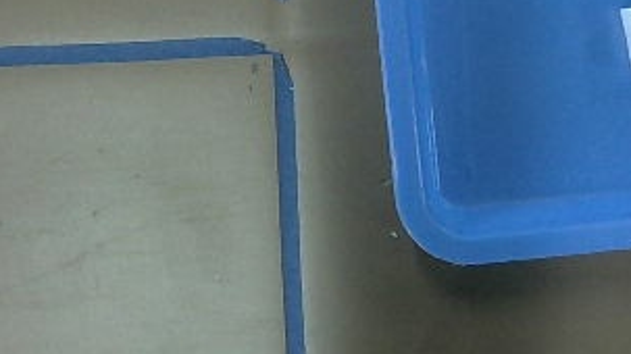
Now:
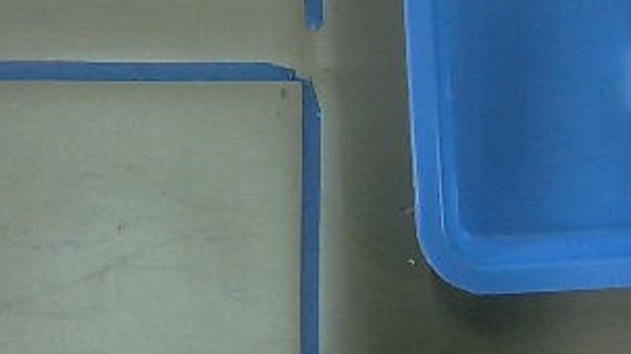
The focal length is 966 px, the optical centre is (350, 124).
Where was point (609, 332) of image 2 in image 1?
[599, 296]
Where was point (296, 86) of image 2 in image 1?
[267, 59]
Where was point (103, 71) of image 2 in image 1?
[67, 54]
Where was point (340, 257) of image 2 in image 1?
[321, 233]
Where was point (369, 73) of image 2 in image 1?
[341, 43]
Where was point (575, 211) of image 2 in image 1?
[560, 175]
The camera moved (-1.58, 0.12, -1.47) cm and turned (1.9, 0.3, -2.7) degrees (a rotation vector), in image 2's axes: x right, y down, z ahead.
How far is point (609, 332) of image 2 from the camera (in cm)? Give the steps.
Same point in image 1: (599, 296)
Lens distortion: small
Without the rotation = (599, 296) rotated by (-1.9, -0.3, 2.7) degrees = (586, 341)
Parallax in x = 586 - 609 = -23 px
Pixels from centre = 586 - 350 = 236 px
Depth = (focal length * move right - pixels from centre * move ahead) / parallax = (966 * (-1.58) - 236 * (-1.47)) / (-23) = (-1526.28 - (-346.92)) / (-23) = -1179.36 / (-23) = 51.3 cm
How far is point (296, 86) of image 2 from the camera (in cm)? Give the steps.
Same point in image 1: (267, 59)
Lens distortion: small
Without the rotation = (267, 59) rotated by (-1.9, -0.3, 2.7) degrees = (264, 87)
Parallax in x = 264 - 296 = -32 px
Pixels from centre = 264 - 350 = -86 px
Depth = (focal length * move right - pixels from centre * move ahead) / parallax = (966 * (-1.58) - (-86) * (-1.47)) / (-32) = (-1526.28 - 126.42) / (-32) = -1652.7 / (-32) = 51.6 cm
